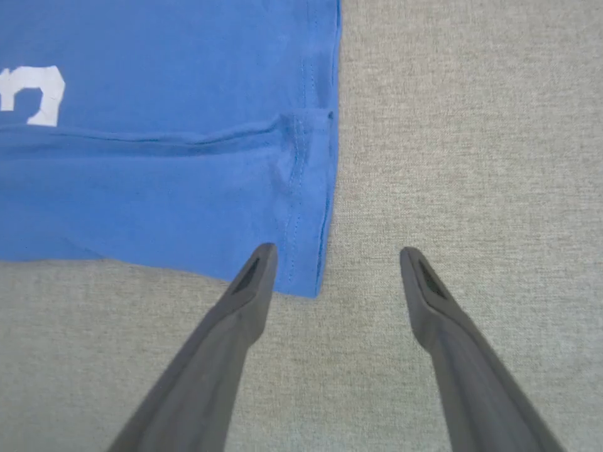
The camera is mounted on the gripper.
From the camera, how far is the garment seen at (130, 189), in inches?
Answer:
The depth is 7.2 inches.
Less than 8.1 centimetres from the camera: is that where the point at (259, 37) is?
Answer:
no
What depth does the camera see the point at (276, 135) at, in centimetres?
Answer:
Roughly 16.3 centimetres from the viewpoint.
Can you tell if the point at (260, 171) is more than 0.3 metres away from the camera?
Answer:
no
